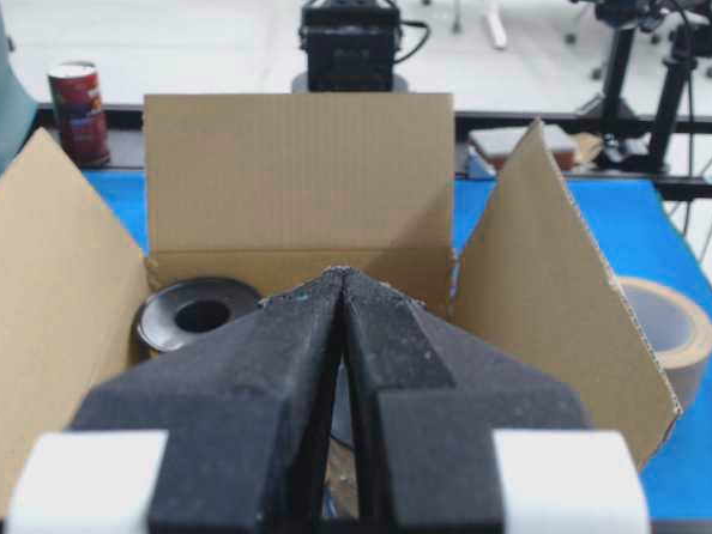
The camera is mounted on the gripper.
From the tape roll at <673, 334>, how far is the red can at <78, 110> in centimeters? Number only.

58.1

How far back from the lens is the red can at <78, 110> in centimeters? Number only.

74.8

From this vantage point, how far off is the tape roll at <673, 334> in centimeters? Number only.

45.6

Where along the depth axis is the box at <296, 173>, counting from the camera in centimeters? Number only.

47.6

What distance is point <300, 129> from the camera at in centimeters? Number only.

46.9

